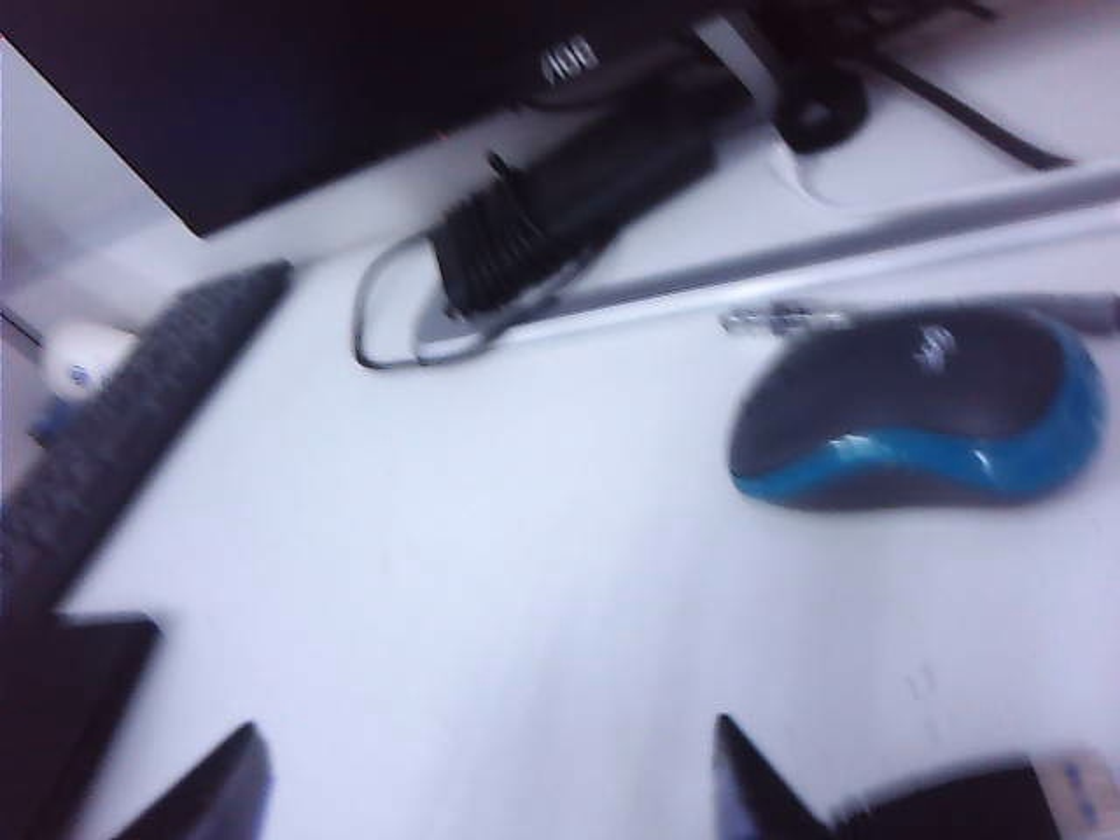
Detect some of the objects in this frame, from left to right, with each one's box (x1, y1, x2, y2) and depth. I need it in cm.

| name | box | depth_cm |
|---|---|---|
| black plastic object | [0, 262, 290, 616] | 46.3 |
| black plastic object | [0, 618, 158, 840] | 35.8 |
| black monitor | [0, 0, 728, 234] | 38.6 |
| small white object | [42, 322, 136, 401] | 68.9 |
| black plastic object | [432, 79, 749, 315] | 39.7 |
| black and blue computer mouse | [730, 306, 1106, 509] | 19.4 |
| black plastic object | [774, 65, 868, 154] | 35.3 |
| black cable | [861, 51, 1073, 172] | 27.6 |

